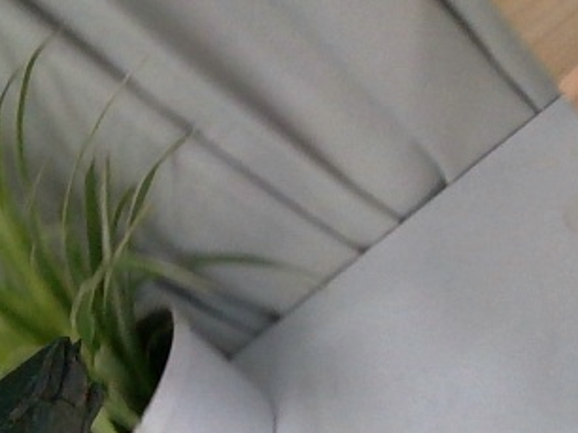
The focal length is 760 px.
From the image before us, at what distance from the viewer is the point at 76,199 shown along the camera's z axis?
1.929ft

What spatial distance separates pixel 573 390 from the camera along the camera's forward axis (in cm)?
45.4

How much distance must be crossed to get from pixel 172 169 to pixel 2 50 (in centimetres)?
15.4

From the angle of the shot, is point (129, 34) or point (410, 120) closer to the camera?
point (129, 34)

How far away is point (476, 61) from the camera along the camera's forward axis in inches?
22.75

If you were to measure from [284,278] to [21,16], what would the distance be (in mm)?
328

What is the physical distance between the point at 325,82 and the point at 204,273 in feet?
0.712

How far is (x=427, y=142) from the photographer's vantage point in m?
0.622

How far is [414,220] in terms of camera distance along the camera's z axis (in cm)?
67.4

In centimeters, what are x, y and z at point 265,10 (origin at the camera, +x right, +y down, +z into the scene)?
(-1.6, -14.7, 53.9)

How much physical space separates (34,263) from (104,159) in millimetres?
100

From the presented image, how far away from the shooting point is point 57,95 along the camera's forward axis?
54.9 centimetres

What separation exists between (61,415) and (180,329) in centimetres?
51.1

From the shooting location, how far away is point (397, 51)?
1.845 feet

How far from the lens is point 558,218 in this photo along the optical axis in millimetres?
546

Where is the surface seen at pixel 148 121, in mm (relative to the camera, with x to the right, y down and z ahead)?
(-106, -71, 573)

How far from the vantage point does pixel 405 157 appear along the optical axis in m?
0.638

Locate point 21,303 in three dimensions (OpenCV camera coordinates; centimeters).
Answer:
(-18.4, 6.0, 52.7)

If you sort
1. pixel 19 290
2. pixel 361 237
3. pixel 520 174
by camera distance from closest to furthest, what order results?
pixel 19 290 < pixel 520 174 < pixel 361 237

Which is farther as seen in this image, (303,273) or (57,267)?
(303,273)

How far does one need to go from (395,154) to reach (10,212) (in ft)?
1.003

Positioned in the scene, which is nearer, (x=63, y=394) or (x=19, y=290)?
(x=63, y=394)

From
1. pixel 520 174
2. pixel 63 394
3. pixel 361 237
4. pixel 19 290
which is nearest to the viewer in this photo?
pixel 63 394
